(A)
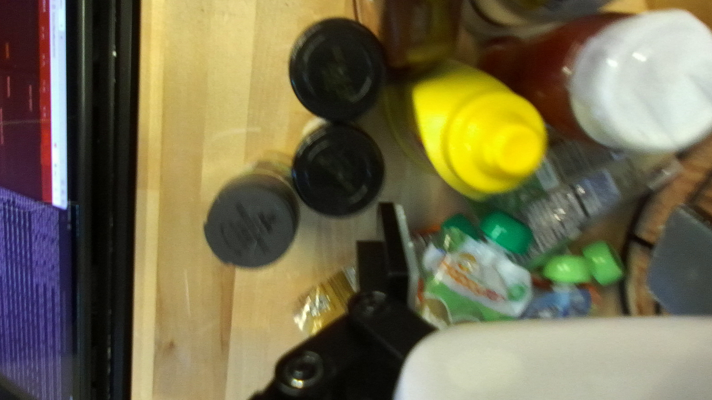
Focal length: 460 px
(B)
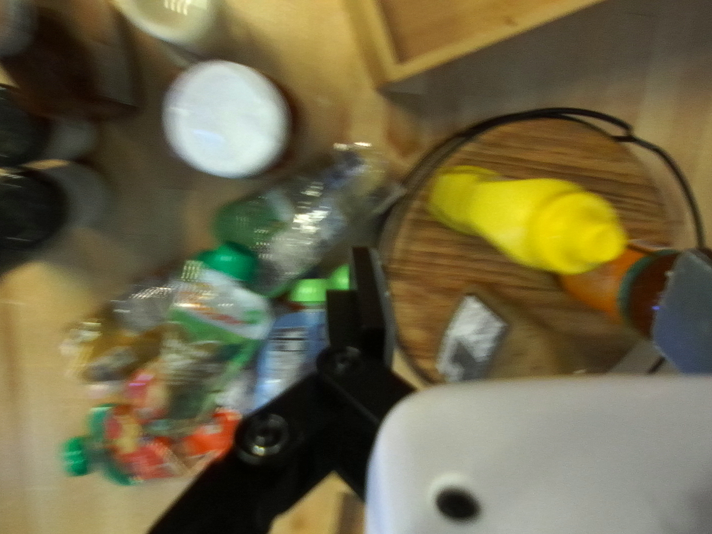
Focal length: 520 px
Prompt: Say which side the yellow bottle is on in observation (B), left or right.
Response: right

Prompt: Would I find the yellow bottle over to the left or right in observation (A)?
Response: right

